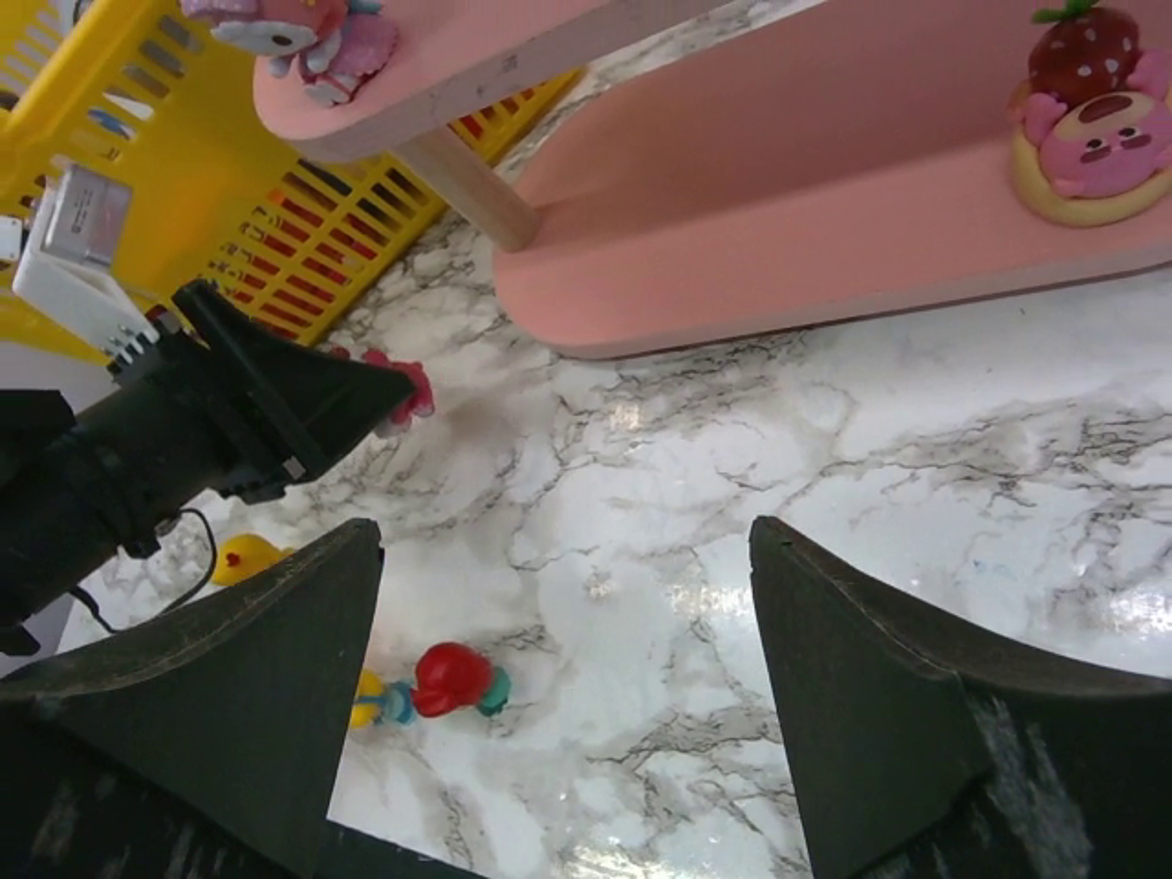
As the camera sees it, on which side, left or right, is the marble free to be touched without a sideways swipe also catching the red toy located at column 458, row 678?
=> right
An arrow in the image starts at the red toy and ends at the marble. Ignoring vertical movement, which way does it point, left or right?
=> right
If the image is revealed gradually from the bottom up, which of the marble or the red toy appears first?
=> the red toy
